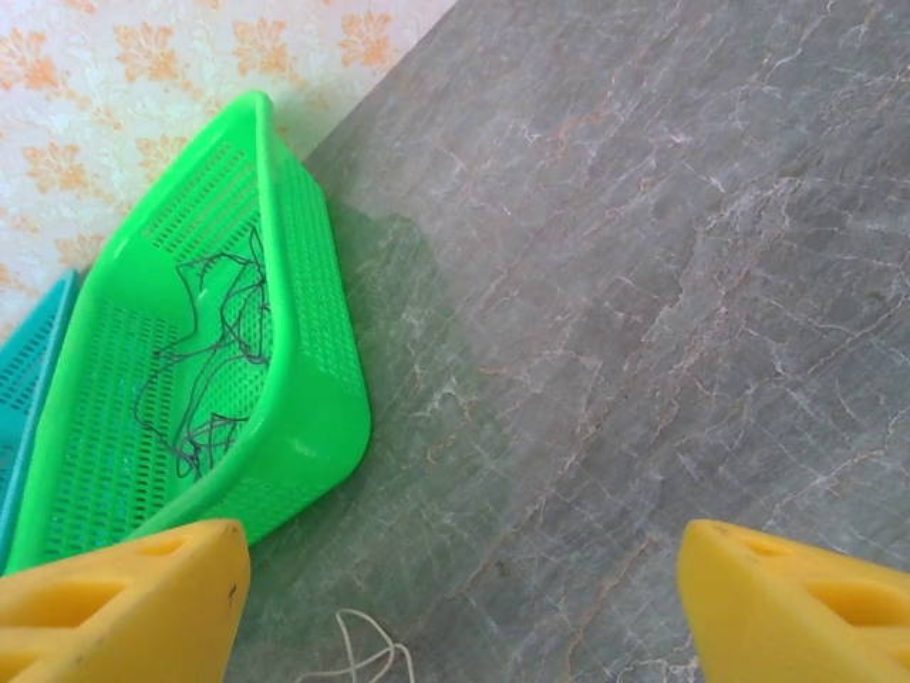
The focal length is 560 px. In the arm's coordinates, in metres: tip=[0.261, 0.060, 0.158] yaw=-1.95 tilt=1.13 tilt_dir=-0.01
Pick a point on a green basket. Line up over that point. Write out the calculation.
Green basket: pixel (206, 397)
Going straight down, the gripper lands at: (723, 611)
Error right in the picture ≈ -0.373 m
Error up in the picture ≈ 0.184 m
Picture right, in the arm's axes = (cos(yaw), sin(yaw)) = (cos(-1.95), sin(-1.95)) = (-0.370, -0.929)
Picture up, in the arm's axes = (-sin(yaw), cos(yaw)) = (0.929, -0.370)
Move = error right × picture right + error up × picture up = -0.373 × (-0.370, -0.929) + 0.184 × (0.929, -0.370) = (0.309, 0.278) m
New position = tip + move = (0.261, 0.060) + (0.309, 0.278) = (0.570, 0.338) m
Distance to move = √(0.309² + 0.278²) = 0.416 m
Lined up already (within 0.02 m)? 0.416 ≥ 0.02, so no
